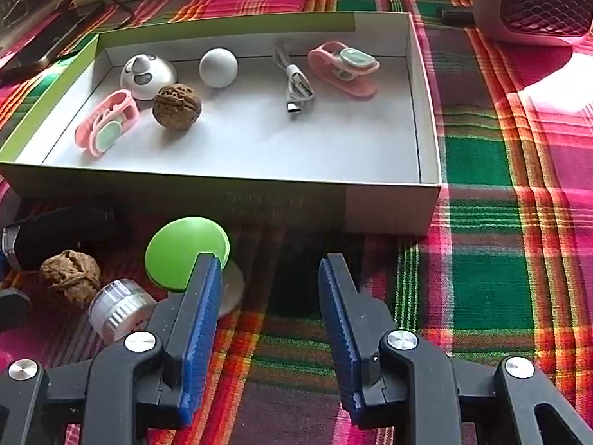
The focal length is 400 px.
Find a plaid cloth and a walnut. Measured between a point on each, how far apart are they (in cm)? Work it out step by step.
Plaid cloth: at (592, 241), depth ≈ 14.1 cm
Walnut: at (177, 105), depth ≈ 22.5 cm
Difference in the image plane ≈ 22.2 cm
Depth difference = 22.5 - 14.1 = 8.4 cm
Distance = sqrt(difference in the image plane^2 + depth difference^2) = sqrt(22.2^2 + 8.4^2) = 23.7 cm
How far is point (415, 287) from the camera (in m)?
0.149
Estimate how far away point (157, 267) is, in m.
0.140
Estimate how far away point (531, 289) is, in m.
0.136
